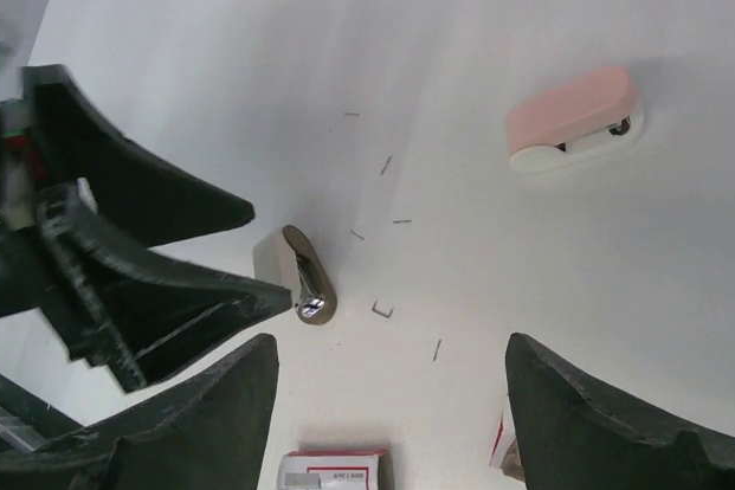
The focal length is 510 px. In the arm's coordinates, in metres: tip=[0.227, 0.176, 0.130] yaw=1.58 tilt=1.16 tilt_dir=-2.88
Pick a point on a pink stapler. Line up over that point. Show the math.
Pink stapler: pixel (572, 124)
Where the gripper would land: (517, 362)
Gap right in the picture ≈ 0.040 m
Gap up in the picture ≈ 0.107 m
Picture right, in the arm's axes = (cos(yaw), sin(yaw)) = (cos(1.58), sin(1.58)) = (-0.009, 1.000)
Picture up, in the arm's axes = (-sin(yaw), cos(yaw)) = (-1.000, -0.009)
Move = gap right · picture right + gap up · picture up = 0.040 · (-0.009, 1.000) + 0.107 · (-1.000, -0.009) = (-0.107, 0.039) m
Goal = tip + move = (0.227, 0.176) + (-0.107, 0.039) = (0.120, 0.215) m
Length of the move = √((-0.107)² + 0.039²) = 0.114 m
Lined up to begin with (within 0.02 m)? 0.114 ≥ 0.02, so no
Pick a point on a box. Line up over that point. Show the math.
Box: pixel (335, 484)
Where the gripper would land: (517, 362)
Gap right in the picture ≈ -0.099 m
Gap up in the picture ≈ -0.065 m
Picture right, in the arm's axes = (cos(yaw), sin(yaw)) = (cos(1.58), sin(1.58)) = (-0.009, 1.000)
Picture up, in the arm's axes = (-sin(yaw), cos(yaw)) = (-1.000, -0.009)
Move = gap right · picture right + gap up · picture up = -0.099 · (-0.009, 1.000) + (-0.065) · (-1.000, -0.009) = (0.066, -0.098) m
Goal = tip + move = (0.227, 0.176) + (0.066, -0.098) = (0.293, 0.078) m
Length of the move = √(0.066² + (-0.098)²) = 0.118 m
Lined up to begin with (within 0.02 m)? 0.118 ≥ 0.02, so no
